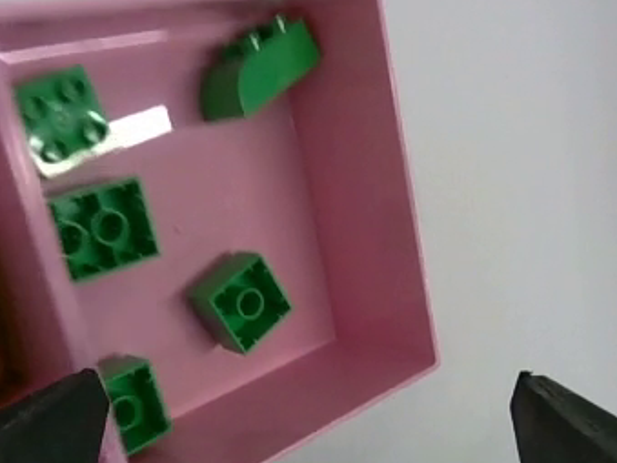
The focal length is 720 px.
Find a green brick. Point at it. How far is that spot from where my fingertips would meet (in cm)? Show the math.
Where the fingertips would meet: pixel (305, 390), depth ~ 14.9 cm
Green brick: pixel (241, 301), depth ~ 31.2 cm
Ahead = object depth - fingertip depth = 31.2 - 14.9 = 16.3 cm
Right of the fingertips ~ -3.6 cm
Down from the fingertips ~ -1.9 cm
Total distance = sqrt(ahead**2 + right**2 + down**2) = sqrt(16.3**2 + (-3.6)**2 + (-1.9)**2) = 16.8 cm
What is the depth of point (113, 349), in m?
0.292
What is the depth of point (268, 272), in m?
0.312
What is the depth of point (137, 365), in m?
0.256
